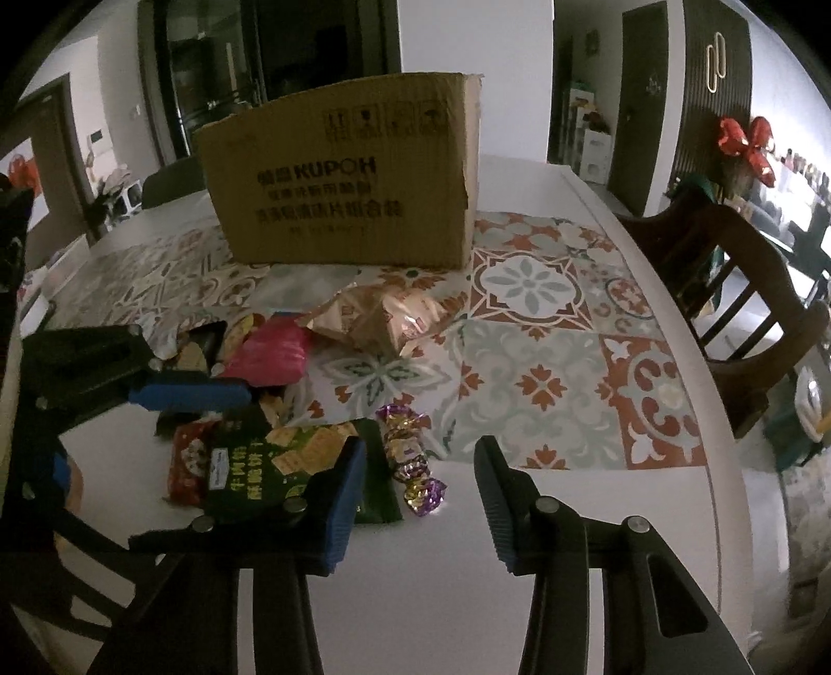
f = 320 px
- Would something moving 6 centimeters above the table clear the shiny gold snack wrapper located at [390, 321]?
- Yes.
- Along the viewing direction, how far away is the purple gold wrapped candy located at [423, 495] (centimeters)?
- ~12.2 centimeters.
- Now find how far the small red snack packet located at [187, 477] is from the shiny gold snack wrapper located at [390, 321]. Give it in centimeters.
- ~13.2 centimeters.
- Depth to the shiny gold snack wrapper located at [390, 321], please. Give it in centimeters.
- ~15.8 centimeters.
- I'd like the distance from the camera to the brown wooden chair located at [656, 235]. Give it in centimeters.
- ~40.7 centimeters.
